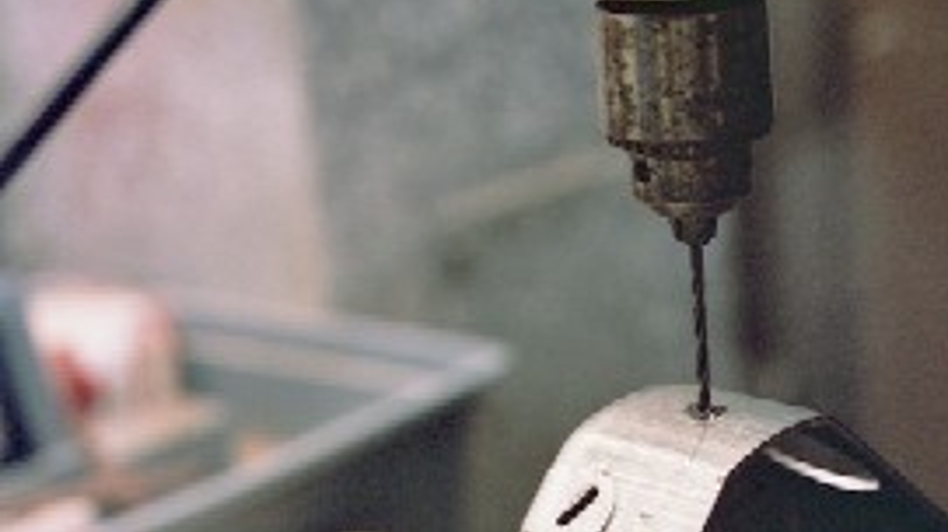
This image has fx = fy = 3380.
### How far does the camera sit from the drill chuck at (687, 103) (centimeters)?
I'd say 61.2 centimeters.

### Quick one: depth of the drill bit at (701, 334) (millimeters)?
Somewhere near 642 millimeters.

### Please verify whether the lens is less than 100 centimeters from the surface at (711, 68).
yes

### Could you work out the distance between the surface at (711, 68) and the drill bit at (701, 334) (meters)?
Estimated: 0.058 meters.

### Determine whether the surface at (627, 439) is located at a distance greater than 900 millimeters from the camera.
no

